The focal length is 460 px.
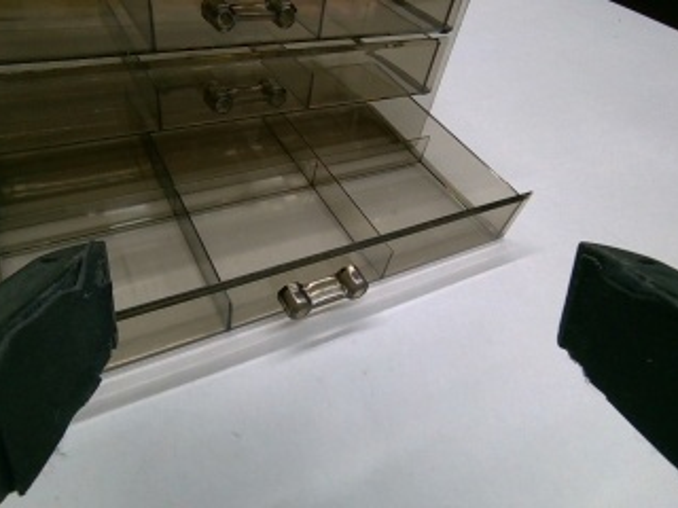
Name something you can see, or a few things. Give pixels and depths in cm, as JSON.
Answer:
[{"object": "small metal handle", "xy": [320, 291], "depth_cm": 17.6}]

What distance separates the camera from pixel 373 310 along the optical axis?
0.641 feet

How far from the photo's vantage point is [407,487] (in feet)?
0.489

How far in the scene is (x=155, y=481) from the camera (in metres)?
0.134

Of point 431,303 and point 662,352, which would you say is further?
point 431,303

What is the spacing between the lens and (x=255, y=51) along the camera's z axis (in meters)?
0.188

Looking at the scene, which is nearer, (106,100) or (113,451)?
(113,451)

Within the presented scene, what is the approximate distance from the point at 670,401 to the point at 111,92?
0.187 meters

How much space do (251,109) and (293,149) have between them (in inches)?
2.32

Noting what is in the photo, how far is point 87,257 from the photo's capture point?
78mm

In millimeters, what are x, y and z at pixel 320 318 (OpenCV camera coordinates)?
(-8, 26, 187)

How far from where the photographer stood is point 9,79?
149mm

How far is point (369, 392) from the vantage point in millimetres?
169

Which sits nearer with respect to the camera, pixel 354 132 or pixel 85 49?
pixel 85 49

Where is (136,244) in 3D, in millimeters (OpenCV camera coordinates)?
(-88, -4, 193)

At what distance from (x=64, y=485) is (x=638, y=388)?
14.5 cm

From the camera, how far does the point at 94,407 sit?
0.144 meters

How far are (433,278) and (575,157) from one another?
0.175 meters
